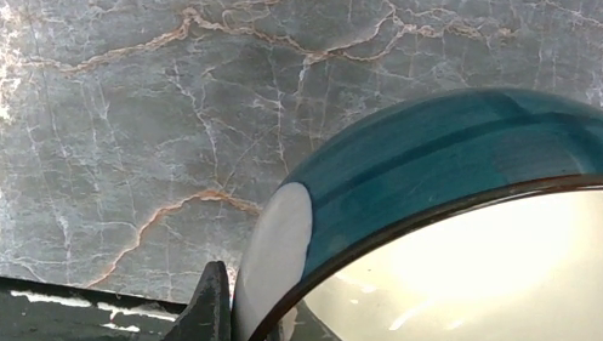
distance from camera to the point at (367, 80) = 21.6 centimeters
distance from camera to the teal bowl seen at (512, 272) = 15.6 centimeters
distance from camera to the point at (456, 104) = 10.5 centimeters
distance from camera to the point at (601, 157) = 9.1 centimeters
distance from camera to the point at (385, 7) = 21.2 centimeters
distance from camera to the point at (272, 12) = 19.9 centimeters
